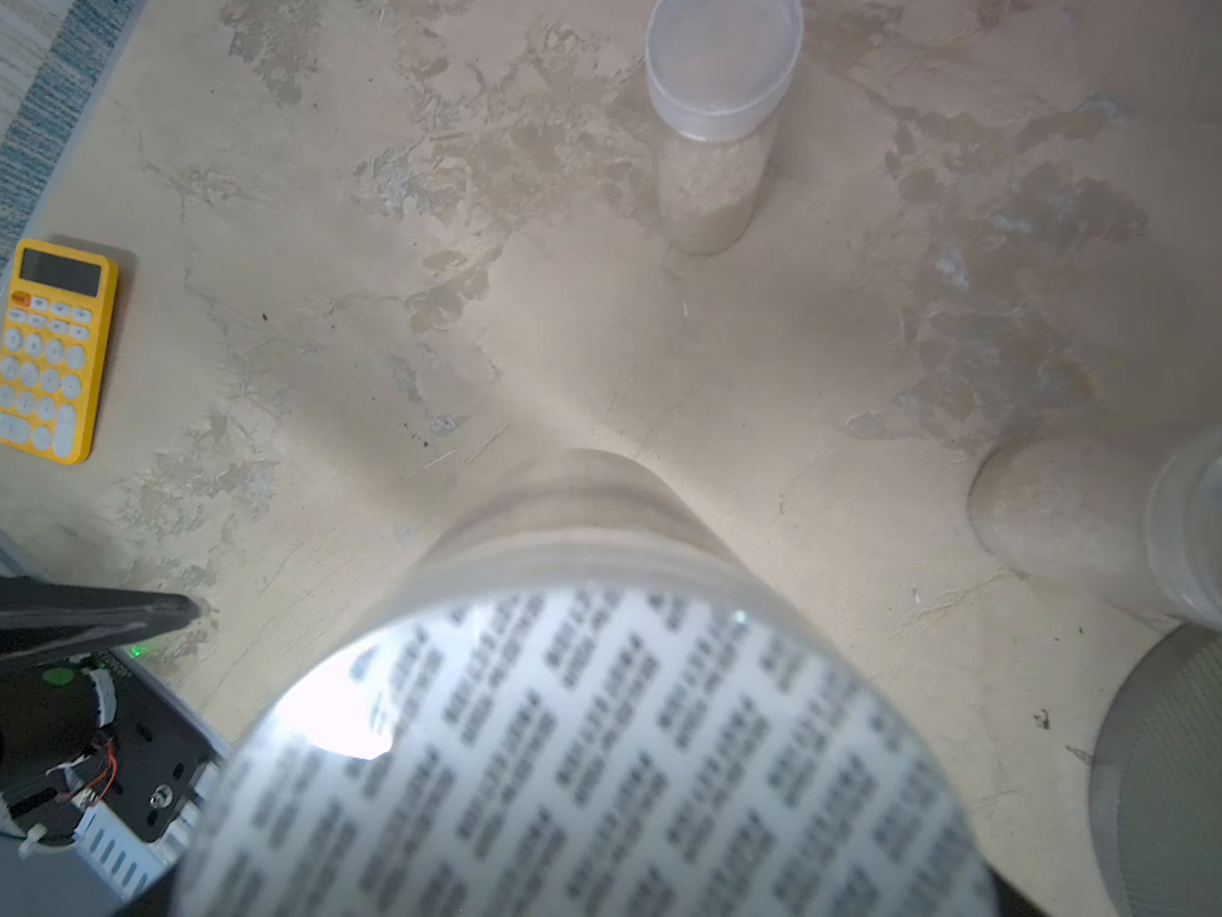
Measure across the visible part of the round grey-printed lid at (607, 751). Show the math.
Physical size ≈ 7.3 cm
Edge pixels: (240, 751), (926, 751)
Apparent size = 926 − 240 = 686 px
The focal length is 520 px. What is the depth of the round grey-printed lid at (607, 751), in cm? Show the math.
Depth = focal length × physical size / apparent size = 520 × 7.3 / 686 = 5.5 cm
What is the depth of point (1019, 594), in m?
0.262
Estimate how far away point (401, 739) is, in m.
0.054
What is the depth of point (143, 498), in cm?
36.1
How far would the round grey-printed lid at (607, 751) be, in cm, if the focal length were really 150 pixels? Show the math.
Depth = focal length × physical size / apparent size = 150 × 7.3 / 686 = 1.6 cm
